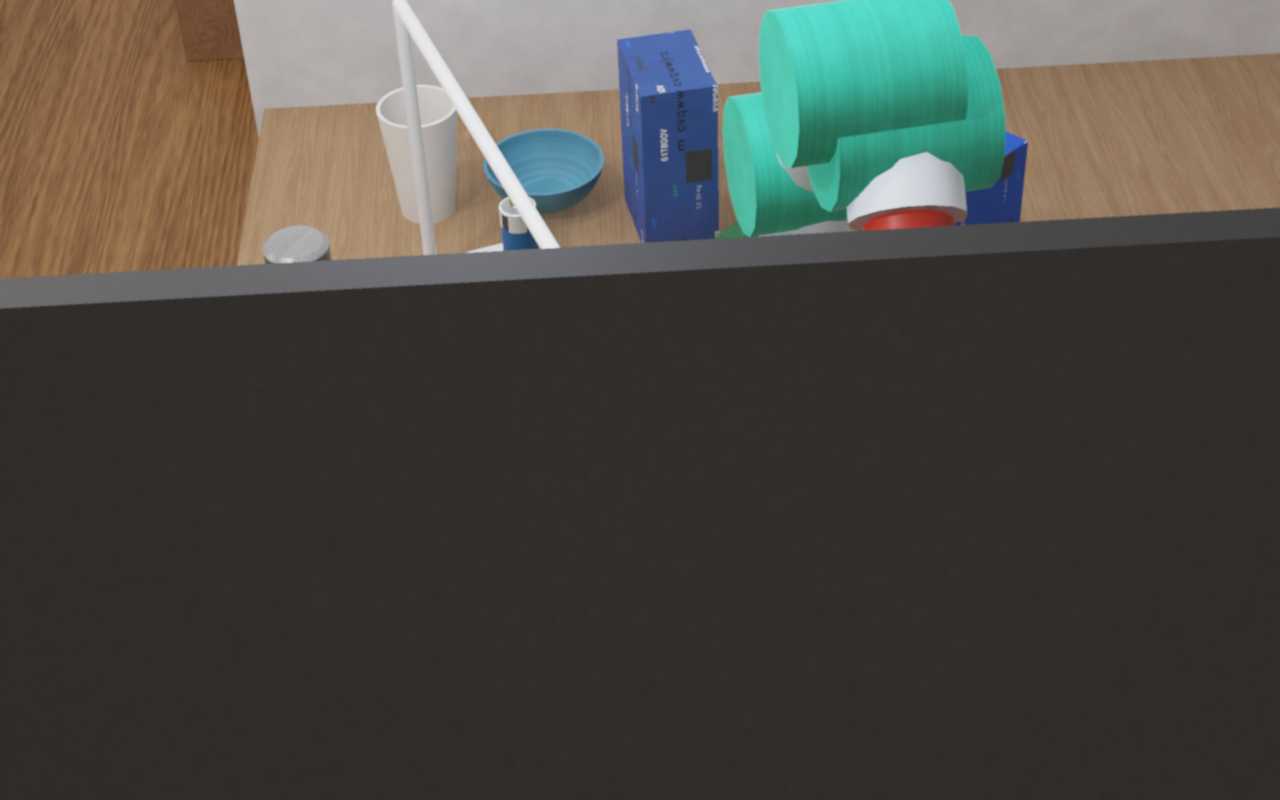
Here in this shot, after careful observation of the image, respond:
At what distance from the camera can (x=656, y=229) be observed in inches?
71.23

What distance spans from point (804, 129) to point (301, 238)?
0.470 m

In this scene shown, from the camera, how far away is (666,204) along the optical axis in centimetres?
179.5

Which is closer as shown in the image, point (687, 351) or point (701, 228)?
point (687, 351)

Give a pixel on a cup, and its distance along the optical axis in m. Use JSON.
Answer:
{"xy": [435, 149], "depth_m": 1.826}

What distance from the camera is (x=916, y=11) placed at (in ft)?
4.516

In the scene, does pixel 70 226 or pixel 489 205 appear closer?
pixel 489 205

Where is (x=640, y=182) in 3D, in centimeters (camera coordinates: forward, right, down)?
(179.3, 0.0, -19.1)

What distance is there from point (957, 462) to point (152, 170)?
2966 millimetres

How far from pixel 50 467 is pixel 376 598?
153mm

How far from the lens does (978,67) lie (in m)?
1.399

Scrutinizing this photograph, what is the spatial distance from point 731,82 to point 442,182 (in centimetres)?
35.7

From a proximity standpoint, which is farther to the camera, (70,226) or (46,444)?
(70,226)

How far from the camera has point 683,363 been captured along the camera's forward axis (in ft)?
2.729

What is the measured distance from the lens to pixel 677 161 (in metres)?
1.769

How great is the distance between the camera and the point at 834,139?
1.379 meters

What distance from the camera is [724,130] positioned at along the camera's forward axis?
1.614 metres

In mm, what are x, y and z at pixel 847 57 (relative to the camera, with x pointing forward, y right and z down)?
(1359, 138, -228)
